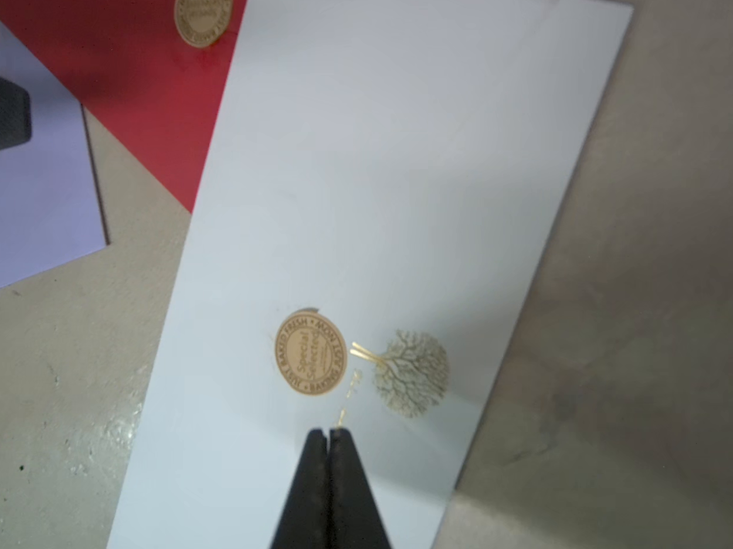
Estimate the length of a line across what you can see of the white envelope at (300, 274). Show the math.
Physical size ≈ 11.3 cm
Edges: (185, 244), (513, 330)
Apparent size = √((513 - 185)² + (330 - 244)²) = 339 px
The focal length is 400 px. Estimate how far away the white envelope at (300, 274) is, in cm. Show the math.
Depth = focal length × physical size / apparent size = 400 × 11.3 / 339 = 13.3 cm
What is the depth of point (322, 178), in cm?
12.9
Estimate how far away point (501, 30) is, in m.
0.111
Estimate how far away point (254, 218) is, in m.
0.138
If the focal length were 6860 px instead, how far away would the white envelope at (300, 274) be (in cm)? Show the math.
Depth = focal length × physical size / apparent size = 6860 × 11.3 / 339 = 228.7 cm
